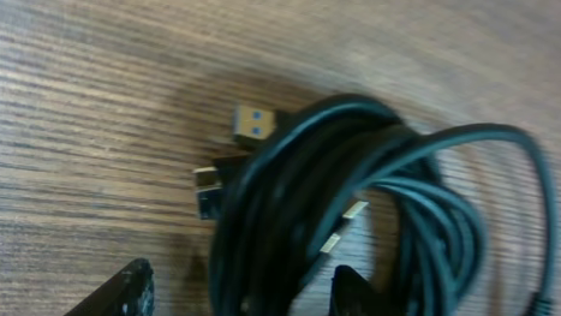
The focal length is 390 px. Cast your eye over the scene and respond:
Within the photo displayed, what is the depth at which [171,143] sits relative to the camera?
0.118 m

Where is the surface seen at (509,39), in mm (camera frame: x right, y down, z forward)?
(101, -53, 179)

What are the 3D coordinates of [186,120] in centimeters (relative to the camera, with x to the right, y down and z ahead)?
(-2.9, -1.2, 11.9)

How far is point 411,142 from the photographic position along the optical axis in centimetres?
11.6

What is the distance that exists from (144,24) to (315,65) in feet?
0.192

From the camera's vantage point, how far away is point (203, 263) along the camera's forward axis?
0.129 metres

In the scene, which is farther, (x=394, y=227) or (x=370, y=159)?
(x=394, y=227)

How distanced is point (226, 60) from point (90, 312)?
82mm

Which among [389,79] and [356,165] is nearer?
[356,165]

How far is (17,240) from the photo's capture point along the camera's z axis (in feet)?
0.336

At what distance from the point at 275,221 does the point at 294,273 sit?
13 millimetres

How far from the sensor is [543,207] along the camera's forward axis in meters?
0.200

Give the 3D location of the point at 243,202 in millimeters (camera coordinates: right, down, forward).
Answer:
(-10, 11, 101)

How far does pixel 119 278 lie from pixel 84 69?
59mm

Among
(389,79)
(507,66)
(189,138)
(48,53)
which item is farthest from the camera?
(507,66)

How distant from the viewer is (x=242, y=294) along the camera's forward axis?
0.340 ft

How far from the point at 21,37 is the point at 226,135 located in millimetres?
64

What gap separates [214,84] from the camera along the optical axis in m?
0.121

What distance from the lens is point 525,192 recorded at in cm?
20.2

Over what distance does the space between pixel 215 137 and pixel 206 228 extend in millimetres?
30

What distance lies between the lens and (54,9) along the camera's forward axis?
98 mm

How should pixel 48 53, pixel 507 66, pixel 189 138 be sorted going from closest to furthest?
1. pixel 48 53
2. pixel 189 138
3. pixel 507 66

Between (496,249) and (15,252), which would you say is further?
(496,249)
